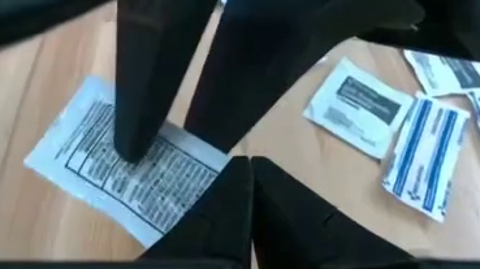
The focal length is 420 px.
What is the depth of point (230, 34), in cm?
12.3
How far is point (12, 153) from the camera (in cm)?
21.3
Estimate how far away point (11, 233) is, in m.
0.189
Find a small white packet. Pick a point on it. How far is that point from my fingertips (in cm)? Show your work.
Where the fingertips would meet: at (252, 179), depth ≈ 11.0 cm
Small white packet: at (359, 108), depth ≈ 25.7 cm
Ahead = object depth - fingertip depth = 25.7 - 11.0 = 14.7 cm
Right of the fingertips ≈ 7.9 cm
Down from the fingertips ≈ -1.7 cm
Total distance = √(ahead² + right² + down²) = √(14.7² + 7.9² + (-1.7)²) = 16.8 cm
